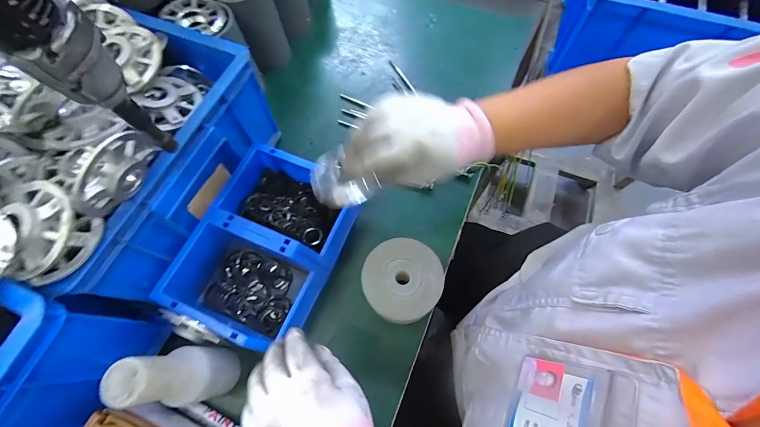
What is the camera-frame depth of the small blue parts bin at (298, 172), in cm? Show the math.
Opposite edges: (229, 179), (349, 233)
Actual size across the line of sight ≈ 16.5 cm
Apparent size = √((349 − 229)² + (233 − 179)²) = 132 px
Focal length ≈ 330 px
Distance from the camera = focal length × actual size ÷ apparent size = 330 × 16.5 ÷ 132 = 41.2 cm
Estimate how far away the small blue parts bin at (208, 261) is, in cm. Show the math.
Opposite edges: (341, 211), (272, 340)
Actual size across the line of sight ≈ 16.9 cm
Apparent size = √((341 − 272)² + (340 − 211)²) = 146 px
Distance from the camera = focal length × actual size ÷ apparent size = 330 × 16.9 ÷ 146 = 38.2 cm
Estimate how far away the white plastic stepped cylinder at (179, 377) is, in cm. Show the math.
Opposite edges: (99, 392), (241, 366)
Actual size across the line of sight ≈ 13.7 cm
Apparent size = √((241 − 99)² + (392 − 366)²) = 144 px
Distance from the camera = focal length × actual size ÷ apparent size = 330 × 13.7 ÷ 144 = 31.4 cm
